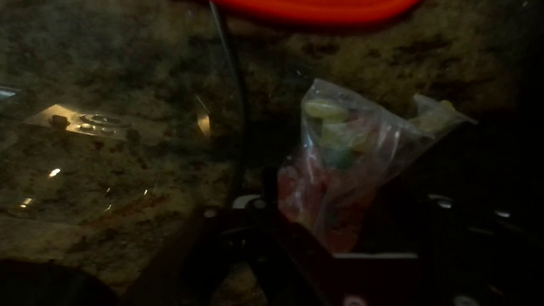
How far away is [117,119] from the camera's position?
6.30 inches

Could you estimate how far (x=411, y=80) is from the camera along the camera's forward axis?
0.174 meters

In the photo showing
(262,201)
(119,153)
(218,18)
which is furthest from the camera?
(119,153)

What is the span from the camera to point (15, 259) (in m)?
0.184

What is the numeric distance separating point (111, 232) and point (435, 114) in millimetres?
187

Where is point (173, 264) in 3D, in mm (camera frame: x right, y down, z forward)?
(-29, 32, 90)

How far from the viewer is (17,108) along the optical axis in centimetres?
15.2

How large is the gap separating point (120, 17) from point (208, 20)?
0.039 meters

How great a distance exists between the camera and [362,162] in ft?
0.454

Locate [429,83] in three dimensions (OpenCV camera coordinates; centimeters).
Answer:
(8.7, -4.0, 17.6)

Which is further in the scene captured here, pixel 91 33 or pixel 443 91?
pixel 443 91

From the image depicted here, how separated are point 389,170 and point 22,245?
8.17 inches

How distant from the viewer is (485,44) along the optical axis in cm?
17.2

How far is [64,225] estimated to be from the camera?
0.180 m

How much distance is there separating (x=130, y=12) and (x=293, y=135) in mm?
100

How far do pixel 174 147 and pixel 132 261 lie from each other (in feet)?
0.271

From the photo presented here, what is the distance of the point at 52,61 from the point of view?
0.146 meters

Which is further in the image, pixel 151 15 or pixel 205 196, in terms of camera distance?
pixel 205 196

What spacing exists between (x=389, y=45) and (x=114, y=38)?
136 mm

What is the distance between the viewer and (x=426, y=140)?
0.455 feet

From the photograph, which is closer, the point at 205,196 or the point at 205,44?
the point at 205,44

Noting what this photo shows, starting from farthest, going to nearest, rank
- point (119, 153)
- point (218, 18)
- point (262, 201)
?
point (119, 153) > point (218, 18) > point (262, 201)

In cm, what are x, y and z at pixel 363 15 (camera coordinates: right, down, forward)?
(4.0, -6.3, 14.1)
